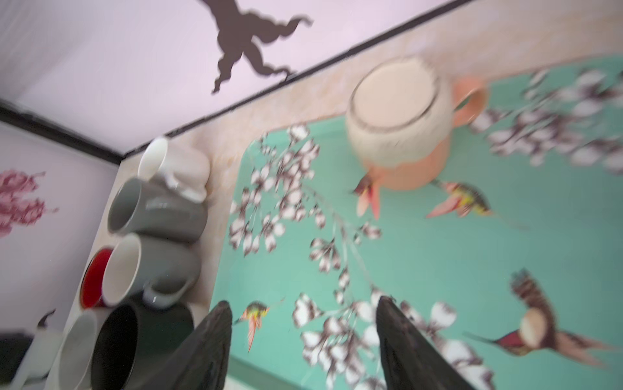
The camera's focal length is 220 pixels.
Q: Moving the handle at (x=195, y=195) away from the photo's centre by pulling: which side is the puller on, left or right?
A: left
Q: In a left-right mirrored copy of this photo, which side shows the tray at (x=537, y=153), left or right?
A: left
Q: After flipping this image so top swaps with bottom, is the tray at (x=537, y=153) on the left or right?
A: right
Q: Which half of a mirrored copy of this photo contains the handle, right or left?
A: right
